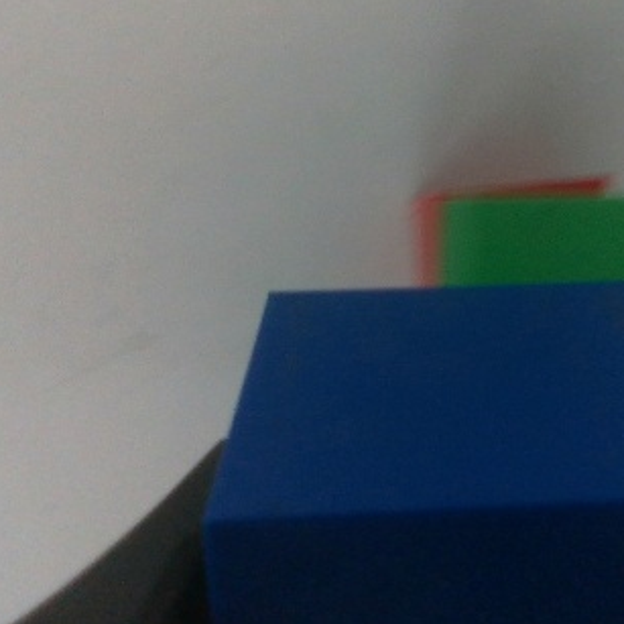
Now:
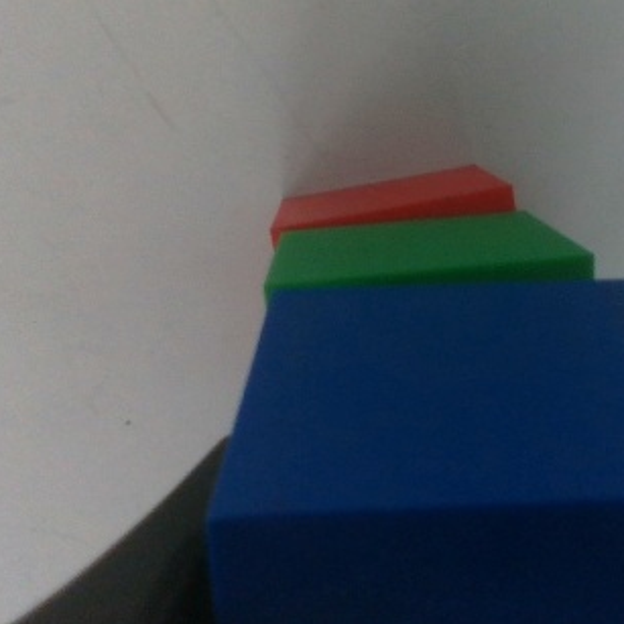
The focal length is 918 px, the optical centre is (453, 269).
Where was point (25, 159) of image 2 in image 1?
[225, 153]
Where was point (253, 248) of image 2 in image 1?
[388, 235]
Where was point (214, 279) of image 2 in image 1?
[356, 257]
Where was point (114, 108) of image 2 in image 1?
[297, 120]
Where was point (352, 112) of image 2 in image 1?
[473, 136]
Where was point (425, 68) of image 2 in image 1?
[531, 106]
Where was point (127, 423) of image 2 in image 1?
hidden
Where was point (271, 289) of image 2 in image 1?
[453, 222]
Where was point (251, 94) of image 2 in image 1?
[399, 116]
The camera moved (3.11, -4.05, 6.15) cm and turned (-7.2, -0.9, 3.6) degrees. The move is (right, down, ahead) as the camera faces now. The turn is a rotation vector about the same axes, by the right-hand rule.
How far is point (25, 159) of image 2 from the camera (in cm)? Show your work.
Match in image 1: (225, 153)
Lens distortion: small
With the camera's turn undone = (225, 153) rotated by (7.2, 0.9, -3.6) degrees = (225, 49)
Shift in x = 225 - 25 = 200 px
Pixels from centre = 225 - 453 = -228 px
Depth = (focal length · move right - pixels from centre · move ahead) / shift = (918 · 3.11 - (-228) · 6.15) / 200 = (2854.98 - (-1402.2)) / 200 = 4257.18 / 200 = 21.3 cm
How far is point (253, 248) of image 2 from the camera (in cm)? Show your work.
Match in image 1: (388, 235)
Lens distortion: small
With the camera's turn undone = (388, 235) rotated by (7.2, 0.9, -3.6) degrees = (396, 122)
Shift in x = 396 - 253 = 143 px
Pixels from centre = 396 - 453 = -57 px
Depth = (focal length · move right - pixels from centre · move ahead) / shift = (918 · 3.11 - (-57) · 6.15) / 143 = (2854.98 - (-350.55)) / 143 = 3205.53 / 143 = 22.4 cm
